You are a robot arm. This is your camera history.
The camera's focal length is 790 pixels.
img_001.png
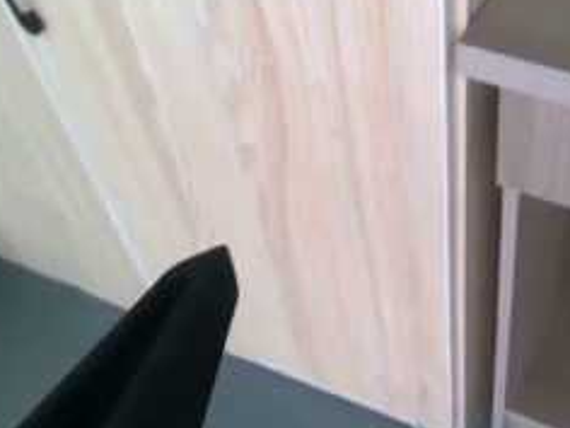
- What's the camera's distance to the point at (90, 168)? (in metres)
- Close to 0.989 metres.
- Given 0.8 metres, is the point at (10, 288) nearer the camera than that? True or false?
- false
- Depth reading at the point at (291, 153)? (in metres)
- It's 0.766 metres away.
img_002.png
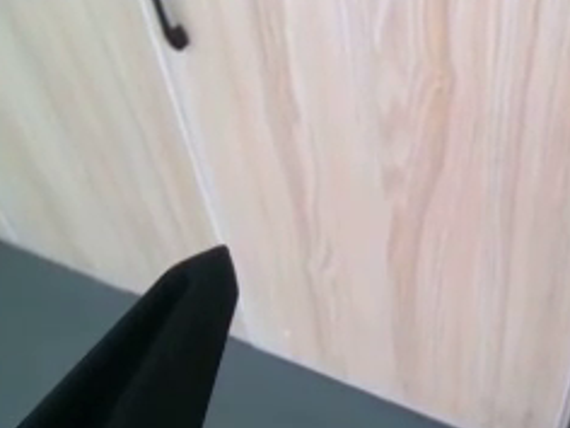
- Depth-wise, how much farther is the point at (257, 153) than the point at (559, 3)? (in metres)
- About 0.297 metres further away.
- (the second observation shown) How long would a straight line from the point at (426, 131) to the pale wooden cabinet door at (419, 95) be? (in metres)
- roughly 0.037 metres
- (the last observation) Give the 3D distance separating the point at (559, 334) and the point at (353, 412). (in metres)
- About 0.470 metres.
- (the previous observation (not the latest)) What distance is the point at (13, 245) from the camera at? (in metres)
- Approximately 1.312 metres.
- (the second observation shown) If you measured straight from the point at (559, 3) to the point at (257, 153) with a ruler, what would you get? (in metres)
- Just about 0.373 metres.
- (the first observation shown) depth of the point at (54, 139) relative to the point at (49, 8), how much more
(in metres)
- 0.177 metres behind.
